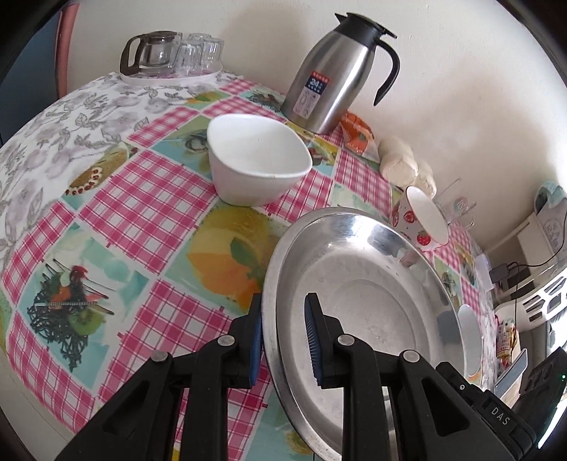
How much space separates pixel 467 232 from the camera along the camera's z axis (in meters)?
0.534

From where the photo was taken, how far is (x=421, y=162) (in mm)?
403

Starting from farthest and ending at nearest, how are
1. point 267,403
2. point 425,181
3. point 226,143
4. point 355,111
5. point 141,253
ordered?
point 355,111 > point 425,181 > point 226,143 > point 141,253 > point 267,403

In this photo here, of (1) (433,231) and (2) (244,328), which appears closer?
(2) (244,328)

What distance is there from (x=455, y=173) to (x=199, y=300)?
2.327 ft

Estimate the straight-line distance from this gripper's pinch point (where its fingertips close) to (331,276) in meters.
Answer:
0.065

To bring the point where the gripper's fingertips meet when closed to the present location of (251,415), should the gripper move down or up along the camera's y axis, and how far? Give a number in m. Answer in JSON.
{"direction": "down", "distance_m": 0.103}

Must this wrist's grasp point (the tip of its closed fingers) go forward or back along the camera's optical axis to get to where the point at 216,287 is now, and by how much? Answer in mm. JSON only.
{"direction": "forward", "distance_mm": 52}

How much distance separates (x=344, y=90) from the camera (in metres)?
0.317

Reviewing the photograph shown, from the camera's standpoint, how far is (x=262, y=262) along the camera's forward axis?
8.37 inches

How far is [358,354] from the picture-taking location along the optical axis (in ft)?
0.215

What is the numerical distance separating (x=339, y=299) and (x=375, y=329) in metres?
0.047

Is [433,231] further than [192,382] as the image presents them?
Yes

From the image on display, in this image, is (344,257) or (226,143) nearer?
(344,257)

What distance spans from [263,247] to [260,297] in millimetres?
116

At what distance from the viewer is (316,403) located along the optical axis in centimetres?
11.2

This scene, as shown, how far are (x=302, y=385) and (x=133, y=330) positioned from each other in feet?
0.436

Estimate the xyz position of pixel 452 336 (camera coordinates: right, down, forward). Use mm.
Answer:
(186, 102, 169)

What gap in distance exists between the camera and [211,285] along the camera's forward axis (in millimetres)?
180

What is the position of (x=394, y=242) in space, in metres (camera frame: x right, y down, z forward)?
(0.123, -0.001, 0.218)

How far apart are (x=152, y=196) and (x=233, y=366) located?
0.660 ft

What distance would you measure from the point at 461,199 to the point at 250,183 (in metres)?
0.494

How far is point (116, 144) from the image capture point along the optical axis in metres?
0.207

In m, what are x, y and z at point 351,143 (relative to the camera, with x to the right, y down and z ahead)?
(0.136, -0.200, 0.385)

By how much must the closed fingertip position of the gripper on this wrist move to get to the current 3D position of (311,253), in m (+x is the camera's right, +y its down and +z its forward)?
(0.023, -0.028, 0.044)

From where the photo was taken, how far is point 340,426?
10.8cm

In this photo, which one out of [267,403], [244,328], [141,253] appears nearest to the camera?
[244,328]
